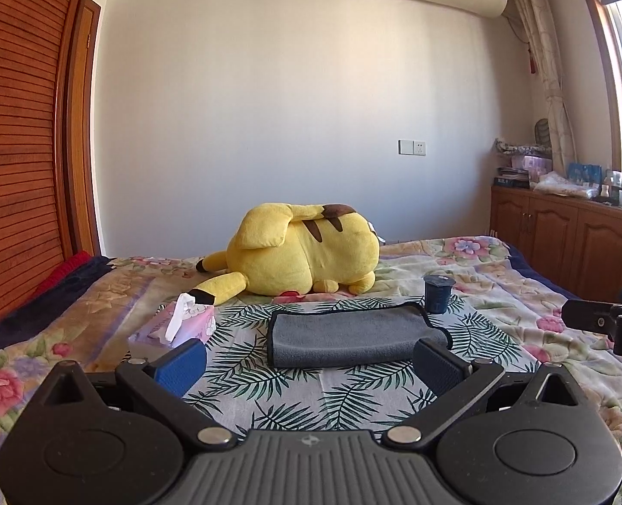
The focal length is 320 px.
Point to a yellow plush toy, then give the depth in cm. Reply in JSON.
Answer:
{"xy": [304, 253], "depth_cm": 77.6}

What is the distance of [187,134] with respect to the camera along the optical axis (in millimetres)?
1626

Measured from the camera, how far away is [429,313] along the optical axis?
0.624m

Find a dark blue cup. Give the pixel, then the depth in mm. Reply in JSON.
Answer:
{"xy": [438, 294], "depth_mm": 606}

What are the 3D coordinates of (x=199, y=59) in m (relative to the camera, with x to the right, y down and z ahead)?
(-0.634, -1.109, 1.515)

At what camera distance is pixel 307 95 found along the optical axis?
1.634 metres

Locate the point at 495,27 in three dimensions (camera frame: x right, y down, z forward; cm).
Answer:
(128.3, -160.0, 154.8)

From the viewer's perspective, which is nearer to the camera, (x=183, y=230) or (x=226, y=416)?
(x=226, y=416)

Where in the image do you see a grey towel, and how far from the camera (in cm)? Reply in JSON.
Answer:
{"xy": [348, 335], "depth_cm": 53.3}

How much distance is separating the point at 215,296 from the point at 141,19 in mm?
1911

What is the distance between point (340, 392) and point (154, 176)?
170.4 cm

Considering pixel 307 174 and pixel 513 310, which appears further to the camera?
pixel 307 174

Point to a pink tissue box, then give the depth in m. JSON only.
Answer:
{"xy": [179, 328], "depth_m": 0.455}

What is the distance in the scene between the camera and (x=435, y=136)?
174.1cm

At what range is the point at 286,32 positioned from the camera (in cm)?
152.2

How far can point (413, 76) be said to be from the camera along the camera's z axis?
5.378ft

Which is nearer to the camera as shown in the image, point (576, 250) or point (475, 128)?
point (576, 250)

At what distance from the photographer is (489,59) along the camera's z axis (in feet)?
5.304

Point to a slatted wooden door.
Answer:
(11, 150)

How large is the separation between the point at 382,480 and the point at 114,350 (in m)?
0.591

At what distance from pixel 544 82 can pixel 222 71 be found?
192.1cm

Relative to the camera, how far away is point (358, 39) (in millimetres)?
1563
